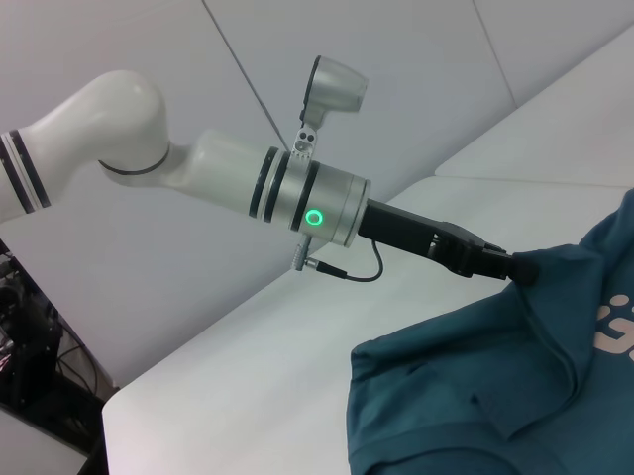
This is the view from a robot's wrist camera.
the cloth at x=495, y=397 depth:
43.8cm
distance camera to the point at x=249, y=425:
58.1cm
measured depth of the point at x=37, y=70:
73.3cm
